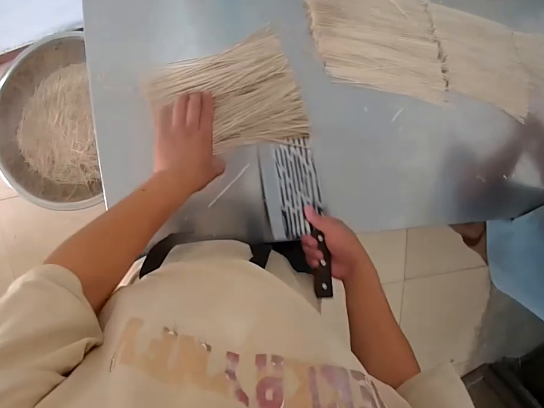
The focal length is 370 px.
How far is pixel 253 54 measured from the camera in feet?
1.945

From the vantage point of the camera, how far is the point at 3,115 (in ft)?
4.018

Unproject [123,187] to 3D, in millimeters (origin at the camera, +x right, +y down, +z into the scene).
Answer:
(-257, -33, 613)

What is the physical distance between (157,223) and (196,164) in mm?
115

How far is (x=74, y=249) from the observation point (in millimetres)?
359

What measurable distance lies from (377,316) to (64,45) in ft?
5.140

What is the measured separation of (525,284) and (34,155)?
5.366 ft

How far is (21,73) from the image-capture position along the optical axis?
1253 millimetres

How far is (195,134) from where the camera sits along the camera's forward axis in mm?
542

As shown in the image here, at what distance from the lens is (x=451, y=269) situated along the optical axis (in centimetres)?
164.5

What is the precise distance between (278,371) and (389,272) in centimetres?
147.8

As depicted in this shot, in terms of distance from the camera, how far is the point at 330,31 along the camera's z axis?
60.0 centimetres

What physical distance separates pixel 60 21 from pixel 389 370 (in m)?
1.444

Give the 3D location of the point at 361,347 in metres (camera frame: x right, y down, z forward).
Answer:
(0.139, 0.207, 0.511)

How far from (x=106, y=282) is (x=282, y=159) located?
1.198 ft

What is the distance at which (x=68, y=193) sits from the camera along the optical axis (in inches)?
51.91

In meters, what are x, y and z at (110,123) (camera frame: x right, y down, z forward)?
(-0.271, -0.146, 0.585)

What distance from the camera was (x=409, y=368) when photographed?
0.462m
